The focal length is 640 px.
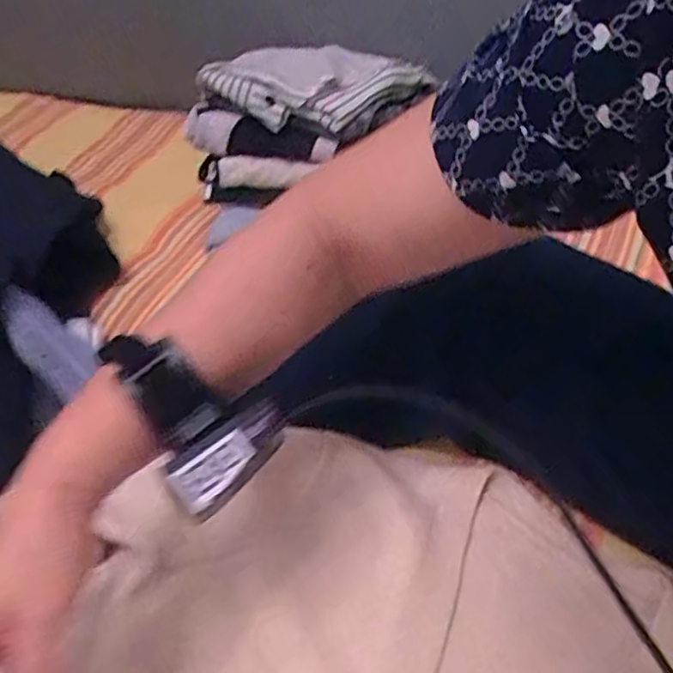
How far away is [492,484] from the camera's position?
497 millimetres

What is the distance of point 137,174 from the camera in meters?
0.909

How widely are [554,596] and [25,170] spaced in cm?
72.3

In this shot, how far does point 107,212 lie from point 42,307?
0.880ft

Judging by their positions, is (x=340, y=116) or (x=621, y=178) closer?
(x=621, y=178)

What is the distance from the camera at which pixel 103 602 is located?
448 millimetres

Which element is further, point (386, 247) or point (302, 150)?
point (302, 150)

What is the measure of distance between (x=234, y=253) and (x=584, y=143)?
0.615ft

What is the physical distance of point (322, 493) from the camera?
487mm

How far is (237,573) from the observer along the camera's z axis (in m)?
0.460

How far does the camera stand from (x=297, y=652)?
0.424 meters

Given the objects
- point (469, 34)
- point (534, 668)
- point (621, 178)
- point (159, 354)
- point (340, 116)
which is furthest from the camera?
point (469, 34)

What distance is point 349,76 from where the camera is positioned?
676mm

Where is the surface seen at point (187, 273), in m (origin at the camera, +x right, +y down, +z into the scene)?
(-0.174, -0.074, 0.749)

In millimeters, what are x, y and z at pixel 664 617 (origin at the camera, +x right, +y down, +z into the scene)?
(213, 182, 416)

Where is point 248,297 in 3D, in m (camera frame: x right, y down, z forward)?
(-0.047, -0.021, 0.344)

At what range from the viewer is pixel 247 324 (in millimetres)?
347

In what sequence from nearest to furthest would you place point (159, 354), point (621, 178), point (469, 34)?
point (621, 178), point (159, 354), point (469, 34)

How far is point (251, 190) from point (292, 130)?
8.7 centimetres

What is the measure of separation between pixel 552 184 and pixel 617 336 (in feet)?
0.834

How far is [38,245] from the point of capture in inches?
31.15

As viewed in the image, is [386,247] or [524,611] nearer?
[386,247]

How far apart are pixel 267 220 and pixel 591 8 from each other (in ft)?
0.631
